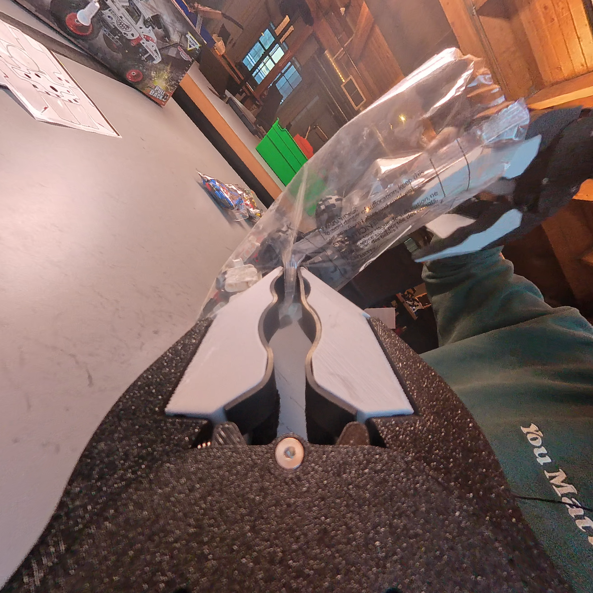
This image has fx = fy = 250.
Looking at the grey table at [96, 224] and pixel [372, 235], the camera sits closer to pixel [372, 235].
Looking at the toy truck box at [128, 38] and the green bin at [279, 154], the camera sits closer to the toy truck box.
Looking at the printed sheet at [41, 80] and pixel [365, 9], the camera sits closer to the printed sheet at [41, 80].
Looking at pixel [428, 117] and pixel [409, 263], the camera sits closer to pixel [428, 117].
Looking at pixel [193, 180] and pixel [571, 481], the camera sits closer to pixel [571, 481].
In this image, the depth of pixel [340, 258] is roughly 14 cm.
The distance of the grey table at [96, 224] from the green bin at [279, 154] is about 66 cm.
